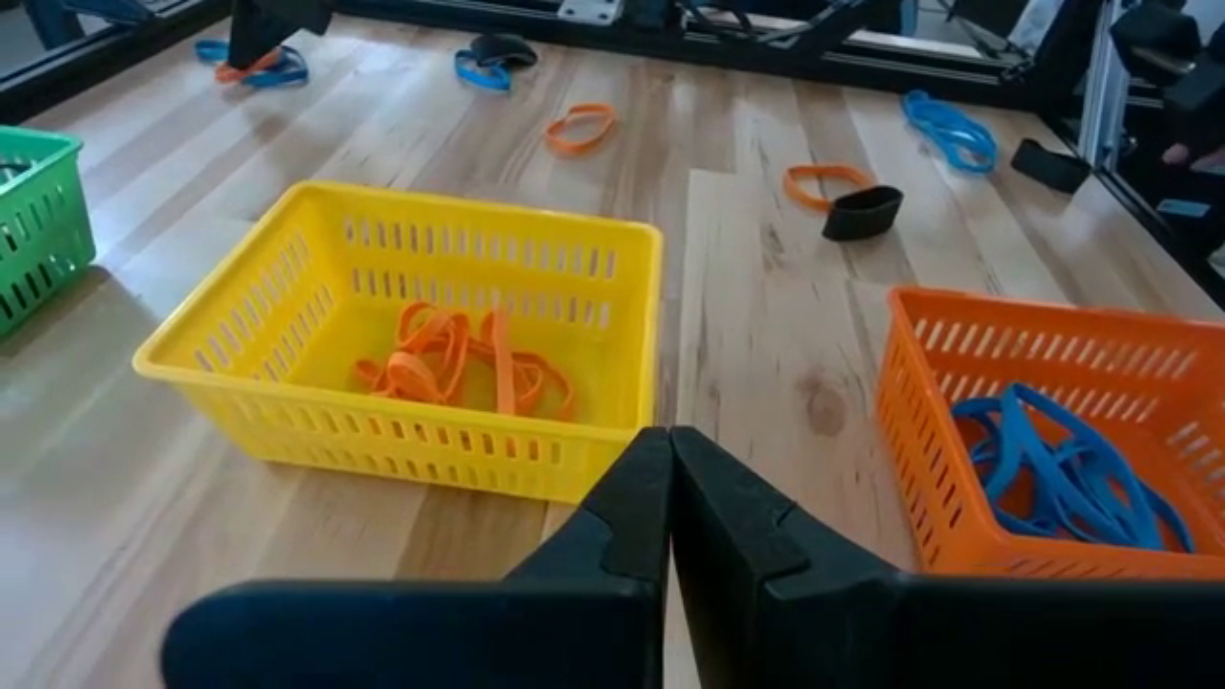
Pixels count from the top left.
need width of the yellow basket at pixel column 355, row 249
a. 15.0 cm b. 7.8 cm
a. 15.0 cm

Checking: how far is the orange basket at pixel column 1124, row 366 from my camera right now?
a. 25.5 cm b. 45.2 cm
a. 25.5 cm

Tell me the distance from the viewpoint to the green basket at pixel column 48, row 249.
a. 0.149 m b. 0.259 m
b. 0.259 m

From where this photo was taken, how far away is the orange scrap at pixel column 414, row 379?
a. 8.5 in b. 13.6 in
a. 8.5 in

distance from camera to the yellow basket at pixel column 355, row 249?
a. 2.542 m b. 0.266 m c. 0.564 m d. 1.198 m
b. 0.266 m

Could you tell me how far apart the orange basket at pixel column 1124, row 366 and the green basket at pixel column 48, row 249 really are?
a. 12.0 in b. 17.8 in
b. 17.8 in

